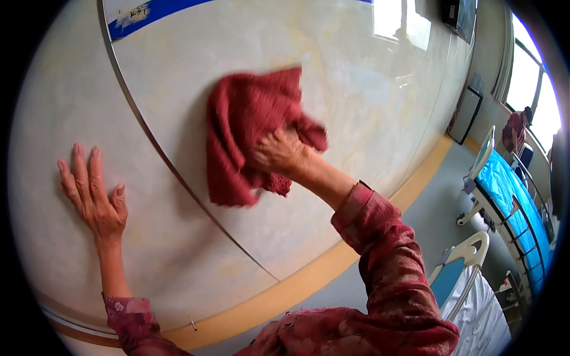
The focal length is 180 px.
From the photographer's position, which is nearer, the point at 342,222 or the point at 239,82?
the point at 239,82

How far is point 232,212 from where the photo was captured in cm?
33.9

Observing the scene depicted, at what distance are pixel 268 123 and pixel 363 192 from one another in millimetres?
172

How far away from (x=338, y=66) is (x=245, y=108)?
0.579ft

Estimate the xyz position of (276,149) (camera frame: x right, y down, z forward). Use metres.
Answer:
(-0.014, -0.035, 0.250)

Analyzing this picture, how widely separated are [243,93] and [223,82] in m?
0.026

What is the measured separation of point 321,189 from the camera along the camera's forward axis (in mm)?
271

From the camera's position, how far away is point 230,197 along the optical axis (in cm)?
23.8

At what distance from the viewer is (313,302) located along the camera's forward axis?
101.0 cm

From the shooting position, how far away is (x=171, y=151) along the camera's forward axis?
0.200 meters

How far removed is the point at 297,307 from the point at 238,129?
1238 millimetres

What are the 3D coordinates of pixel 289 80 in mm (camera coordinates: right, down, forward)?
(4, -117, 205)

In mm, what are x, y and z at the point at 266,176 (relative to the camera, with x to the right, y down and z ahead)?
(-35, 4, 329)

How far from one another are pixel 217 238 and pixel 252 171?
186 mm

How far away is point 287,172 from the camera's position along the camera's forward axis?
26.6 cm

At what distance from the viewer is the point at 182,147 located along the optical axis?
208 mm

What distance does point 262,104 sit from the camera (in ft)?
0.675

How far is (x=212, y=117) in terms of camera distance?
0.185 metres

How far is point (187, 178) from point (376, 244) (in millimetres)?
296
